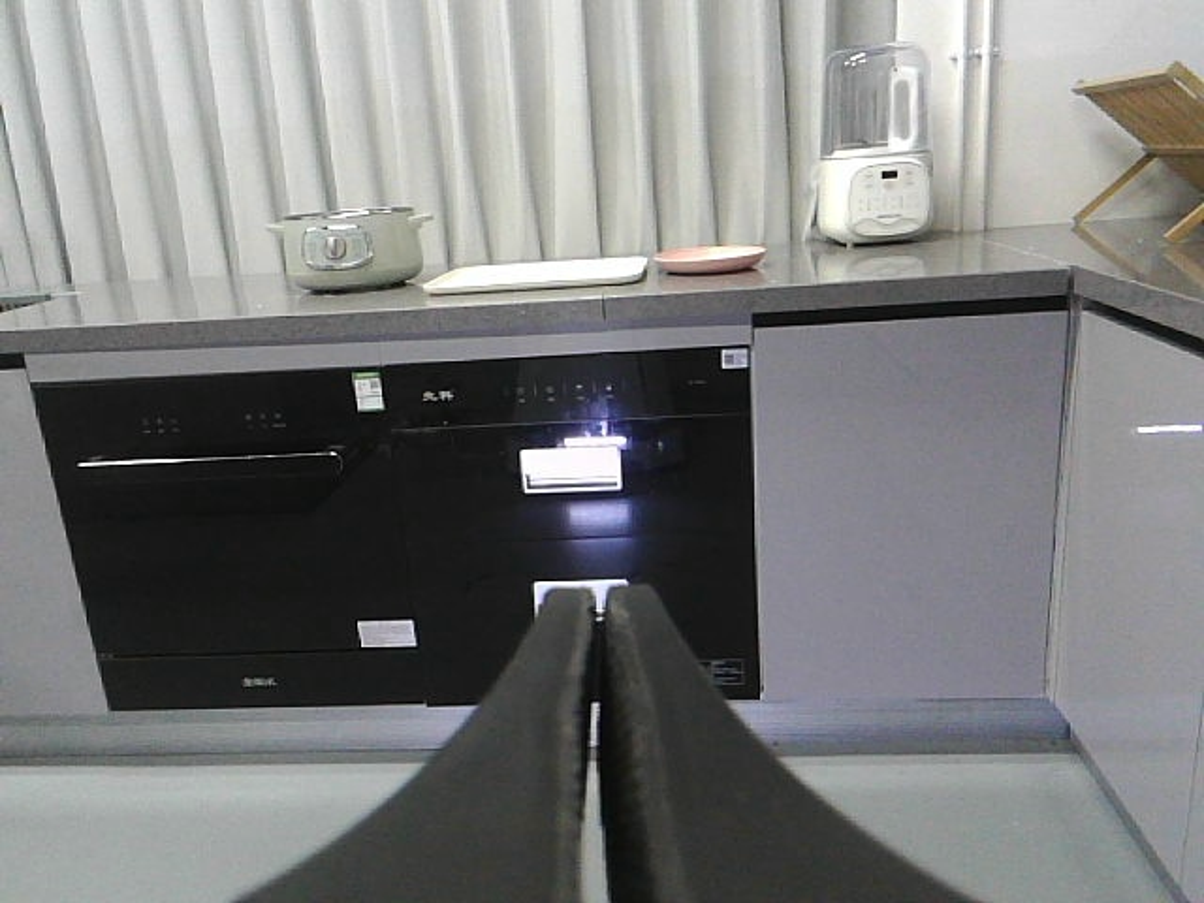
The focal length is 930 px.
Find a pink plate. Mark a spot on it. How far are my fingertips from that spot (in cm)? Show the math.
Where the fingertips would meet: at (600, 655), depth ~ 12.0 cm
Pink plate: at (708, 258), depth ~ 168.2 cm
Ahead = object depth - fingertip depth = 168.2 - 12.0 = 156.2 cm
Right of the fingertips ~ 19.6 cm
Down from the fingertips ~ -32.8 cm
Total distance = sqrt(ahead**2 + right**2 + down**2) = sqrt(156.2**2 + 19.6**2 + (-32.8)**2) = 160.8 cm
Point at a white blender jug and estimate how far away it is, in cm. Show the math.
Location: (877, 151)
Opposite edges: (823, 146), (930, 142)
Size in pixels = sqrt((930 - 823)**2 + (146 - 142)**2) = 107 px
Real size ~ 21.4 cm
Depth = focal length * real size / size in pixels = 930 * 21.4 / 107 = 186.0 cm
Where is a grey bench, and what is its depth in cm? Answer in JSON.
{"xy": [905, 275], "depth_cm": 141.1}
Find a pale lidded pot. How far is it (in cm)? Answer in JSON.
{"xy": [347, 247], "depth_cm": 163.1}
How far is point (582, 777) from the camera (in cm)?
7.6
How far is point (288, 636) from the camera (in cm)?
165.2
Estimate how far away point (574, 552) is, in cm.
156.9
